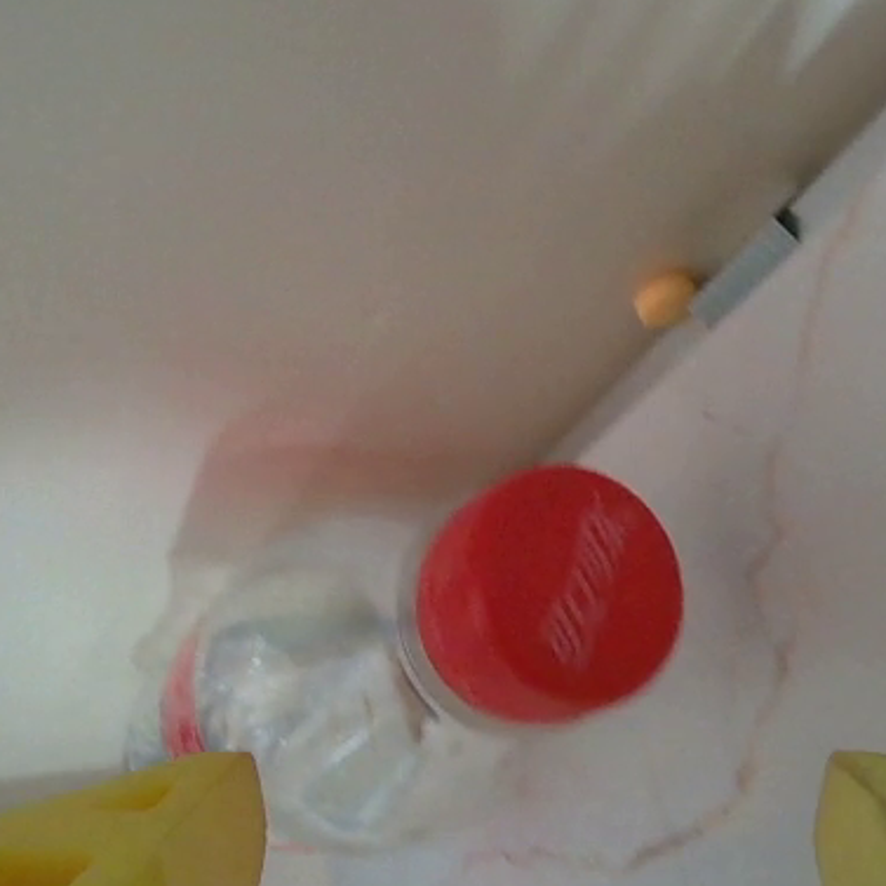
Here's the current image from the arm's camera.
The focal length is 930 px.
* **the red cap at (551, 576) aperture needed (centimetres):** 3.0
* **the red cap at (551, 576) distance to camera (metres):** 0.100
